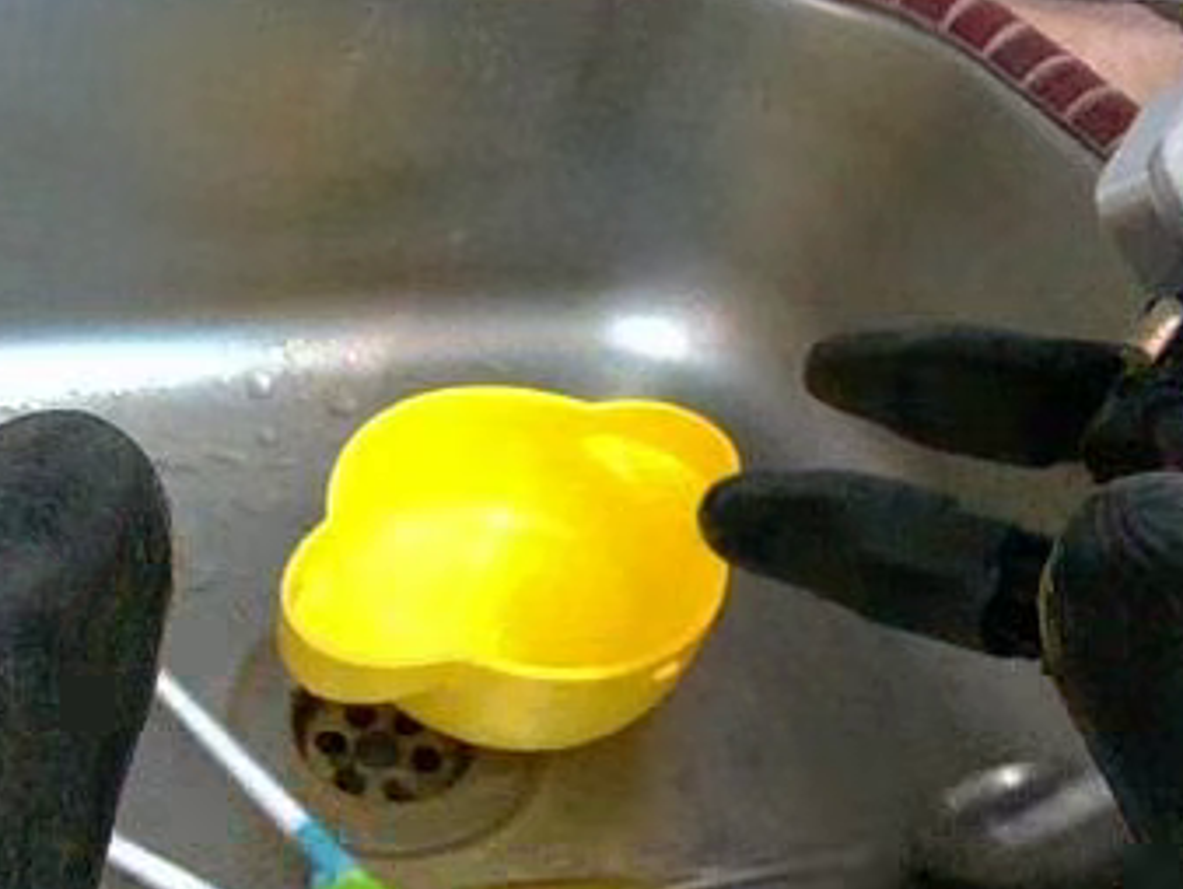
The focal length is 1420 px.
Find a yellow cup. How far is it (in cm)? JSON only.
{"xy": [512, 575], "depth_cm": 36.9}
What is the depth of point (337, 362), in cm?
44.9
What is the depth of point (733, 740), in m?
0.386
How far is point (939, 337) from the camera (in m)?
0.301
